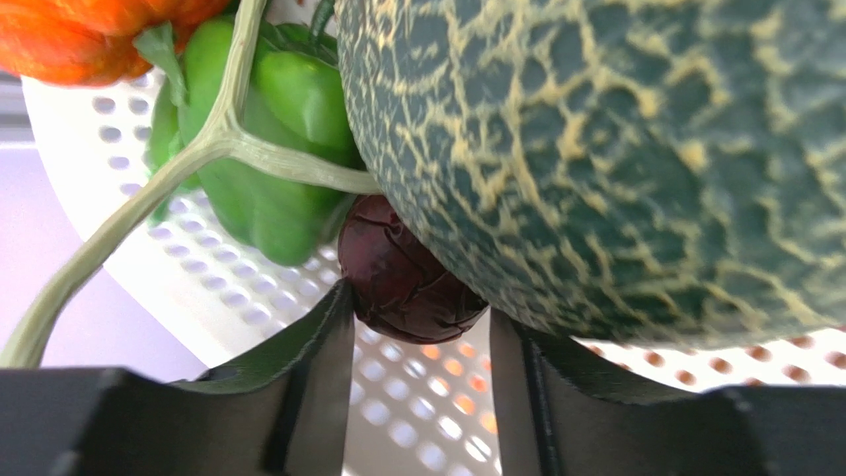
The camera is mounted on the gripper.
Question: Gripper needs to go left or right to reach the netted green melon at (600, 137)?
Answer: Right

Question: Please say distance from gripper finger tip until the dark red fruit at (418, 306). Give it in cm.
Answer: 2.0 cm

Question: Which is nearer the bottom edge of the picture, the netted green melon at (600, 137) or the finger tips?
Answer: The finger tips

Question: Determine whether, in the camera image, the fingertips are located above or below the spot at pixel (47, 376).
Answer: Above

